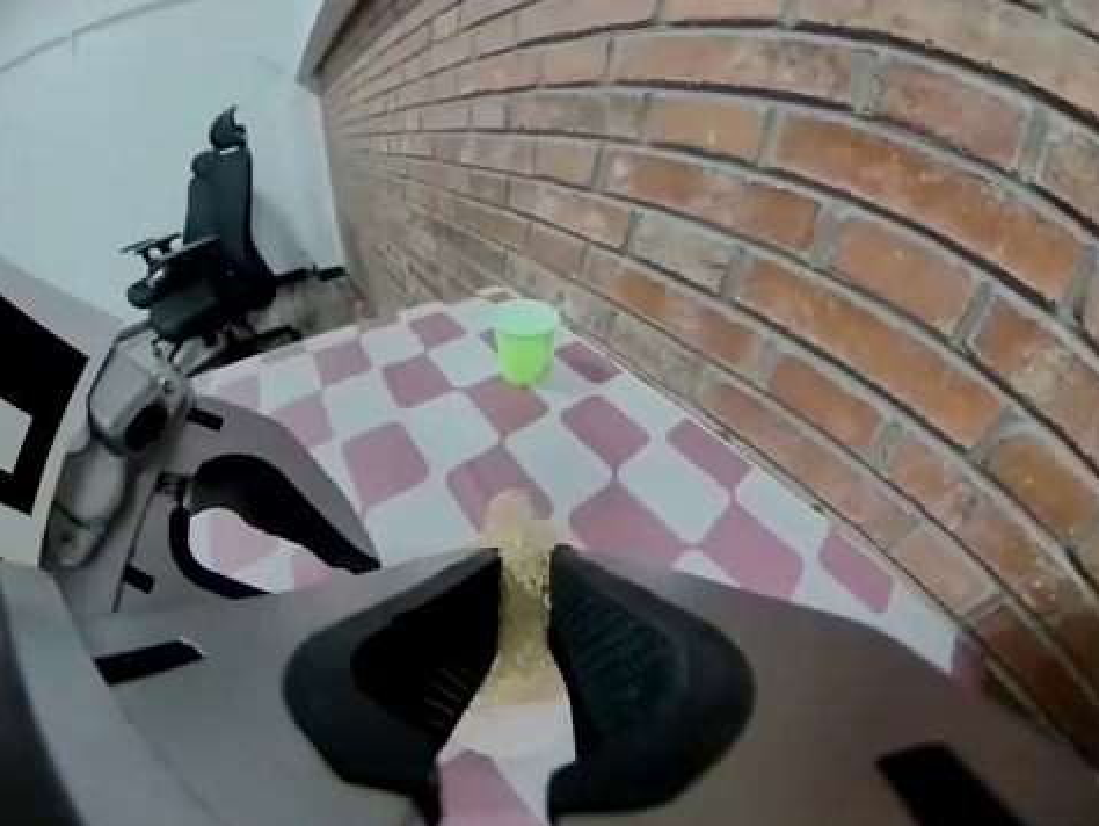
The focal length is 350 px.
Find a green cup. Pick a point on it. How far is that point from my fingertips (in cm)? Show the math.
Where the fingertips would meet: pixel (500, 540), depth: about 10.7 cm
Green cup: pixel (525, 328), depth: about 35.5 cm
Ahead = object depth - fingertip depth = 35.5 - 10.7 = 24.8 cm
Right of the fingertips: about 1.0 cm
Down from the fingertips: about -10.1 cm
Total distance = sqrt(ahead^2 + right^2 + down^2) = sqrt(24.8^2 + 1.0^2 + (-10.1)^2) = 26.8 cm
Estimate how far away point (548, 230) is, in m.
0.478
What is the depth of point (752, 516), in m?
0.271
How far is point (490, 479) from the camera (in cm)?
30.2
